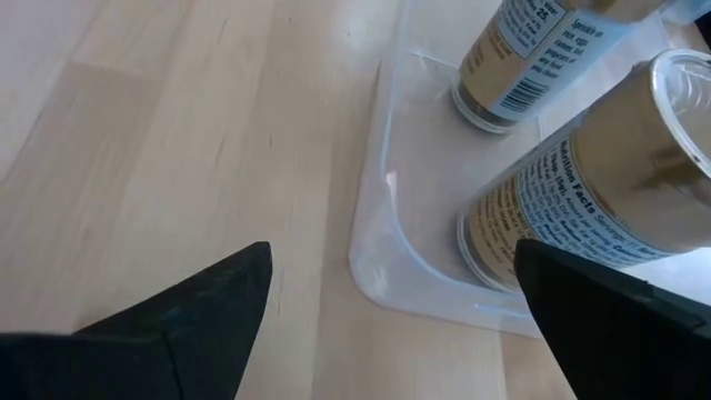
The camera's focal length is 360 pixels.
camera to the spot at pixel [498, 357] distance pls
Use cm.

18 cm

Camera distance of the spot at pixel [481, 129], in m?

0.24 m

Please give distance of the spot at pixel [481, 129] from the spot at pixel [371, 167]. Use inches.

3 in

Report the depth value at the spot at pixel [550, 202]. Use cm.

14 cm

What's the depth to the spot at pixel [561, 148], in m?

0.13 m

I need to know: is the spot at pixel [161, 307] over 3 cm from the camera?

yes

